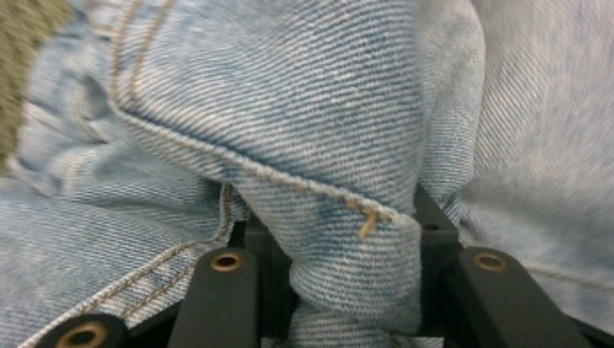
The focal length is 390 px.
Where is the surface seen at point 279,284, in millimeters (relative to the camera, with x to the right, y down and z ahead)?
(-6, 23, 78)

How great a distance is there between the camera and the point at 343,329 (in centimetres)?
7.3

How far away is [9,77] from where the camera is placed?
0.584 ft

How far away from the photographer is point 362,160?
2.68 inches

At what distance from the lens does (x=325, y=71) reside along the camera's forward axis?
0.066 meters

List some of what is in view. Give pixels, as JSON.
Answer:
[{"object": "jeans", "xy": [345, 254]}]

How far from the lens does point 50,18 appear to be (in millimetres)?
184

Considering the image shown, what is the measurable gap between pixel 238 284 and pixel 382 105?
0.039 meters

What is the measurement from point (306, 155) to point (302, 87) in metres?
0.012

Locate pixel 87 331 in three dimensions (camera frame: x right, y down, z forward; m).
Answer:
(-0.032, 0.023, 0.056)

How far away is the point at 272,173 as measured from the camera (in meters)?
0.068

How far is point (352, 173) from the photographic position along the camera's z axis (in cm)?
6.8

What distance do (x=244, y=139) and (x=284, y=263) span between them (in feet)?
0.089

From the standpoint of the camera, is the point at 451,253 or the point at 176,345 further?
the point at 451,253

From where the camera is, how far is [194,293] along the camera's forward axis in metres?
0.062
